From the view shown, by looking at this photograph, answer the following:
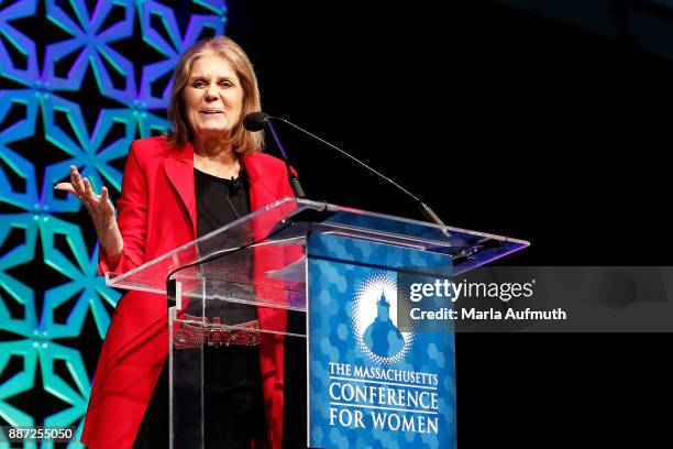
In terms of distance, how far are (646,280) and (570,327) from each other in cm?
38

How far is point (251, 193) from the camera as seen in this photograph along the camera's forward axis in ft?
18.3

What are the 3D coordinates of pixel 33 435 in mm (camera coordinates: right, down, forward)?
(-1083, 753, 8150)

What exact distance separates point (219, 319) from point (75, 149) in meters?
4.18

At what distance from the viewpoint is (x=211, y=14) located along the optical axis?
9.57 meters

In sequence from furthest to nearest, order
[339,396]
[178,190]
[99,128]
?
[99,128] → [178,190] → [339,396]

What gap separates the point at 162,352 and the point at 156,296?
0.19 meters

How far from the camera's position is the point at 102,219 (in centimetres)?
511

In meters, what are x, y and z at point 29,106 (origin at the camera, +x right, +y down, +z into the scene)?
(-1.16, -0.45, 8.62)

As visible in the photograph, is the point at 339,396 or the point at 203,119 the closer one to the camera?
the point at 339,396

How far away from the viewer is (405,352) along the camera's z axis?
4.39 metres

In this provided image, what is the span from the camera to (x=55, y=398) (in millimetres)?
8324

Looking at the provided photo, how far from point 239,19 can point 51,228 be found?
5.15 feet

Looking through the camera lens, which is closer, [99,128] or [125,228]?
[125,228]

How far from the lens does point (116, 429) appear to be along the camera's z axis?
5003 millimetres

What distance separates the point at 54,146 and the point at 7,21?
1.72ft

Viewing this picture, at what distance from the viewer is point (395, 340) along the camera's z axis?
4363mm

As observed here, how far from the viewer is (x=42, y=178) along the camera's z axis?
28.0 ft

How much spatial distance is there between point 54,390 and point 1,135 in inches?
38.2

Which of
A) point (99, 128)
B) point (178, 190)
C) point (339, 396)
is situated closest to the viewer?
point (339, 396)

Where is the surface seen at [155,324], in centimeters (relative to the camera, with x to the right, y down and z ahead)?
(-41, 23, 522)

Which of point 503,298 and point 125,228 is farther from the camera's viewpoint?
point 503,298

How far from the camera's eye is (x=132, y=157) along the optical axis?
567 centimetres
